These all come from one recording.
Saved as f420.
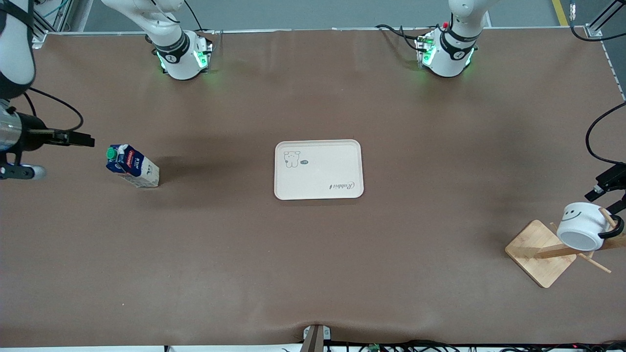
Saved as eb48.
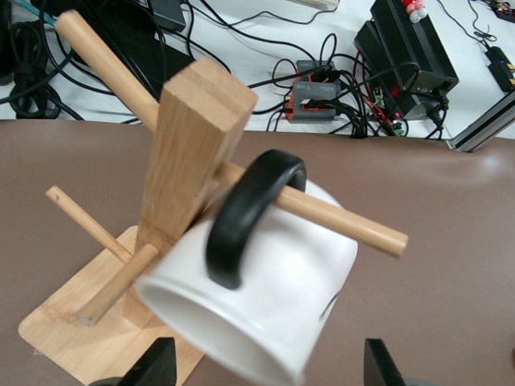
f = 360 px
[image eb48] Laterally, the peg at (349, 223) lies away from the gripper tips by 3.2 cm right.
